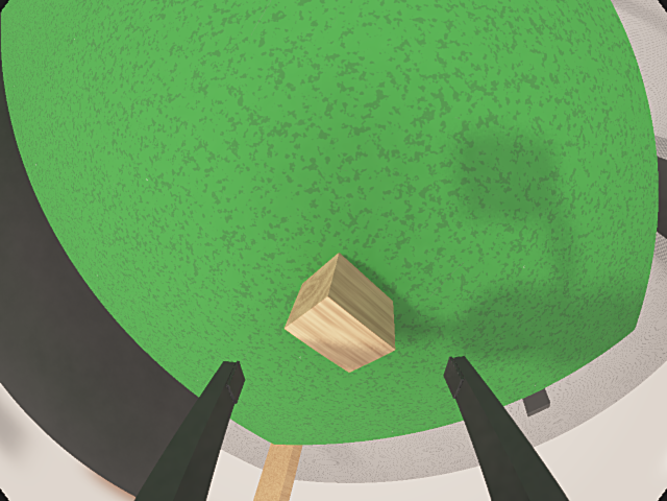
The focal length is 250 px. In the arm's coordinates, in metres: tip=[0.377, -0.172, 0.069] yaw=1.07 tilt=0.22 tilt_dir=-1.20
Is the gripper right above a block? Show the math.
Block: pixel (343, 315)
Where the gripper would land: (349, 342)
Error right in the picture ≈ -0.002 m
Error up in the picture ≈ 0.017 m
Picture right, in the arm's axes = (cos(yaw), sin(yaw)) = (cos(1.07), sin(1.07)) = (0.480, 0.877)
Picture up, in the arm's axes = (-sin(yaw), cos(yaw)) = (-0.877, 0.480)
Move = error right × picture right + error up × picture up = -0.002 × (0.480, 0.877) + 0.017 × (-0.877, 0.480) = (-0.016, 0.006) m
Goal = tip + move = (0.377, -0.172) + (-0.016, 0.006) = (0.361, -0.166) m
Length of the move = √((-0.016)² + 0.006²) = 0.017 m
Lined up (within 0.02 m)? 0.017 < 0.02, so yes
